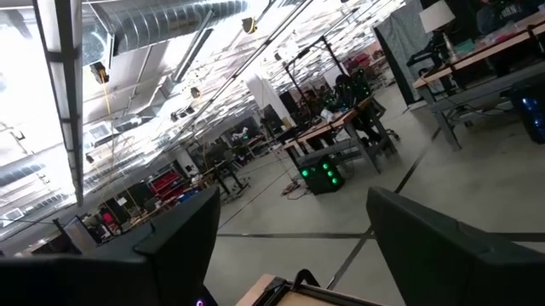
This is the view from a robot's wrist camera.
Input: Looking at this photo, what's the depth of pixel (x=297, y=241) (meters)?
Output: Around 2.913 m.
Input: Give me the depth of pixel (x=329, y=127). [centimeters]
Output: Around 337.0 cm.
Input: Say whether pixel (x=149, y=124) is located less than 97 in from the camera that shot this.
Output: No.
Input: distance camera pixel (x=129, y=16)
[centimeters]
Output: Around 253.2 cm.
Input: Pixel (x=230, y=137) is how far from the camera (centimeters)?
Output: Around 555.9 cm.
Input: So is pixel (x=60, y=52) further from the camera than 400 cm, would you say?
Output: No.
